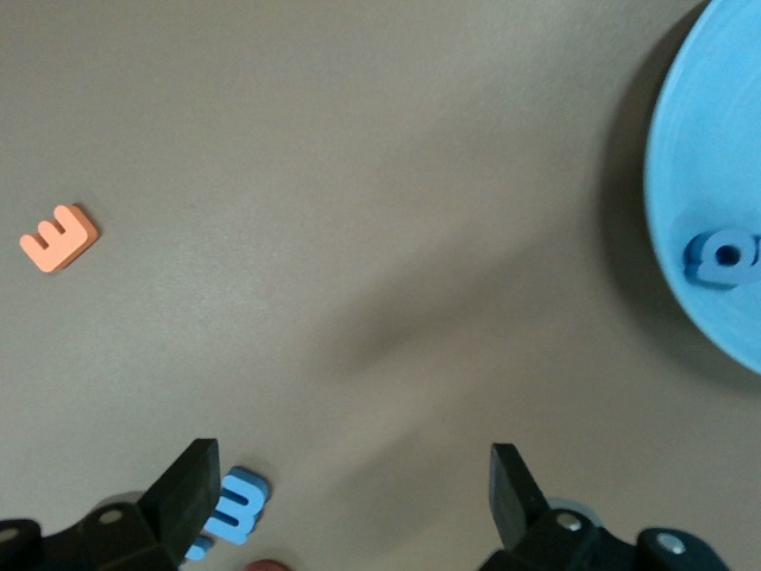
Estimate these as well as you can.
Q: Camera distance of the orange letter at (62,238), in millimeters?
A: approx. 216 millimeters
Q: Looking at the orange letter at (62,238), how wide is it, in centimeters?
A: approx. 2.1 centimeters
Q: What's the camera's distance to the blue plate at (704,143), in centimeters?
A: approx. 19.9 centimeters
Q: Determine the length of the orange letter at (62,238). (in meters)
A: approx. 0.033 meters
